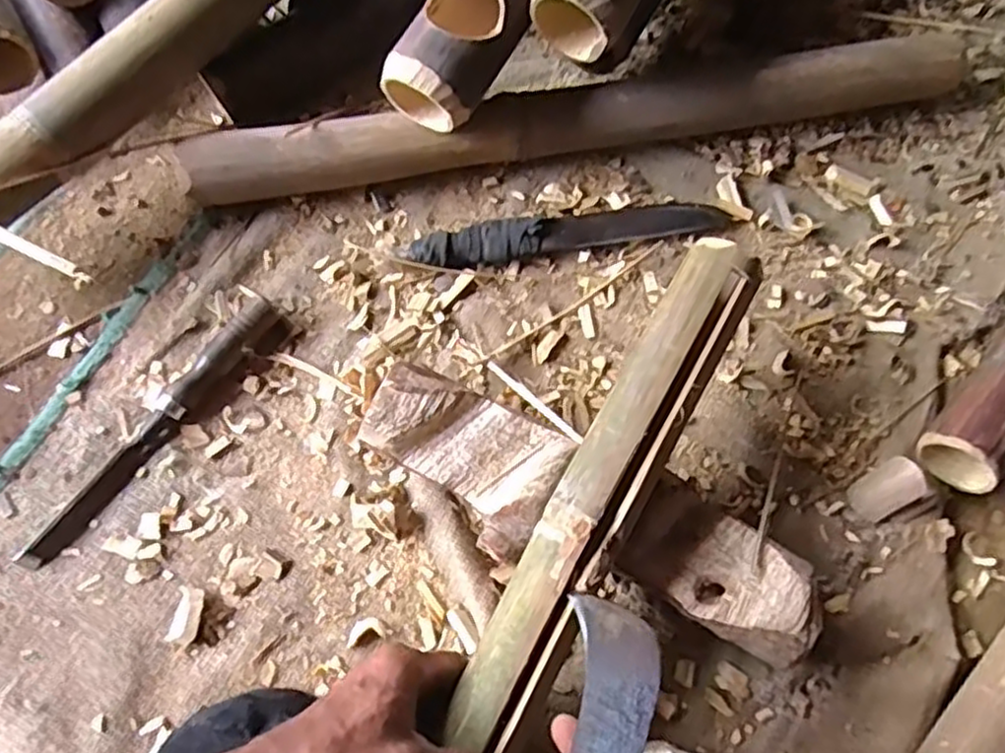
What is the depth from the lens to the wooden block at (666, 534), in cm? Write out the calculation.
Opposite edges: (361, 420), (821, 618)
Physical size parallel to the image plane ≈ 35.0 cm
Size in the image = √((821 - 361)² + (618 - 420)²) = 501 px
Focal length ≈ 740 px
Distance = focal length × physical size / size in the image = 740 × 35.0 / 501 = 51.7 cm
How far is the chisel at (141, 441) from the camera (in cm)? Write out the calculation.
Opposite edges: (270, 303), (28, 567)
Physical size parallel to the image plane ≈ 26.2 cm
Size in the image = √((270 - 28)² + (567 - 303)²) = 358 px
Distance = focal length × physical size / size in the image = 740 × 26.2 / 358 = 54.2 cm
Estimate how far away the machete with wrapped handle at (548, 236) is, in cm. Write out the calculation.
Opposite edges: (404, 251), (731, 219)
Physical size parallel to the image plane ≈ 27.0 cm
Size in the image = √((731 - 404)² + (251 - 219)²) = 329 px
Distance = focal length × physical size / size in the image = 740 × 27.0 / 329 = 60.7 cm
